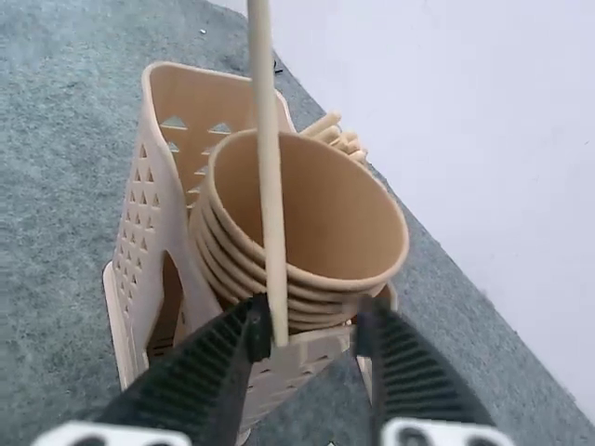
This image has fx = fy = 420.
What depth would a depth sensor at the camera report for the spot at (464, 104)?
approx. 57.6cm
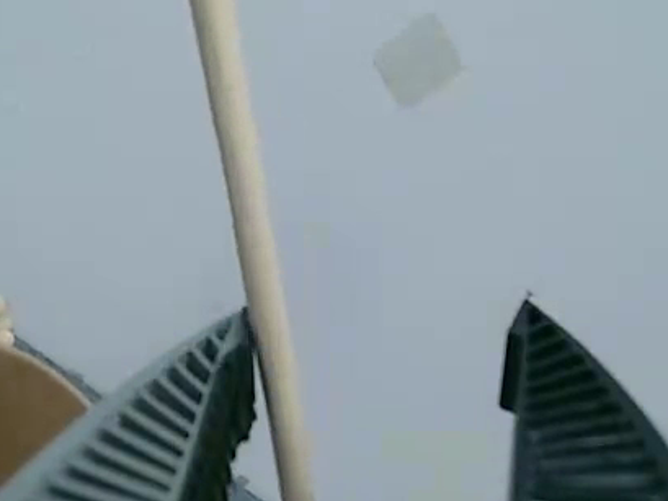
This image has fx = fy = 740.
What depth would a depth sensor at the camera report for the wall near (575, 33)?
approx. 45.9cm
